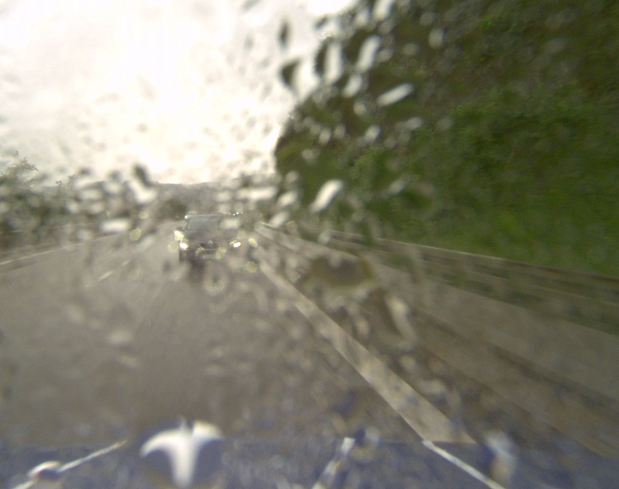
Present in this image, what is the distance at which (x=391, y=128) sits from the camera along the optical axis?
23.4m

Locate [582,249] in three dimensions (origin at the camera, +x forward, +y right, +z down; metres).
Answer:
(7.91, 3.90, 0.04)

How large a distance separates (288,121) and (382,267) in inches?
2739

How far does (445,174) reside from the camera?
11300 mm

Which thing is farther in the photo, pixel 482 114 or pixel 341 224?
pixel 341 224

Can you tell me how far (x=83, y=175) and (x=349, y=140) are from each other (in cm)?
3939

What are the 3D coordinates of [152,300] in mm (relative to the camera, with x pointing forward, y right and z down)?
(7878, -2976, 1059)

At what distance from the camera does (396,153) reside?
23672 millimetres

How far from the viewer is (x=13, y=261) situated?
1361 centimetres

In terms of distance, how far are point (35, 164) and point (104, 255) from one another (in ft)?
81.6

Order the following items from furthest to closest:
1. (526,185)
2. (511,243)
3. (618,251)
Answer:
(526,185) → (511,243) → (618,251)

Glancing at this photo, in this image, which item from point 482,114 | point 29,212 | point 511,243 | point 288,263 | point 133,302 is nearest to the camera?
point 133,302

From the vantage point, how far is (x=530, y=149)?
1307 centimetres

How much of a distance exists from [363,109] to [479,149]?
61.5 ft

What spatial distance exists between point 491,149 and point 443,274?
8.58m

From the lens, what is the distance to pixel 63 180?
5258 centimetres

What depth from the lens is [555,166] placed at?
1150 centimetres

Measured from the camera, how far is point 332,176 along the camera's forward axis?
27.7m

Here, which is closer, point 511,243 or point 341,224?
point 511,243

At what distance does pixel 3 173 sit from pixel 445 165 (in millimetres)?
34855

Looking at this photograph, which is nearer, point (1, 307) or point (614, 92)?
point (1, 307)

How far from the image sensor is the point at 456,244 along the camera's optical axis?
34.2ft

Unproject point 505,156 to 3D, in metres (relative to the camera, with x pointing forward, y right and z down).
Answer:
(13.14, 4.85, -2.36)
